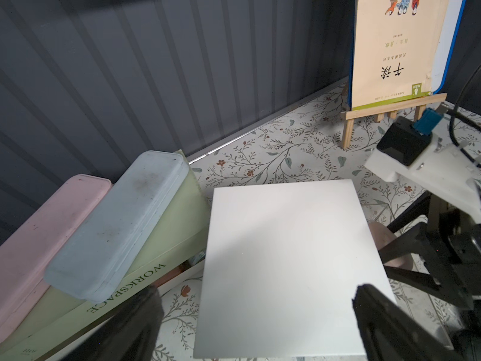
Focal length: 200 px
The approach depth from the fingertips to the pink pencil case at column 21, row 250 is about 12 centimetres.
The side-to-side move that centers the gripper on the pink pencil case at column 21, row 250 is 29 centimetres to the left.
Straight-line range from the fingertips to the pale green box at column 161, row 250: 21 centimetres.
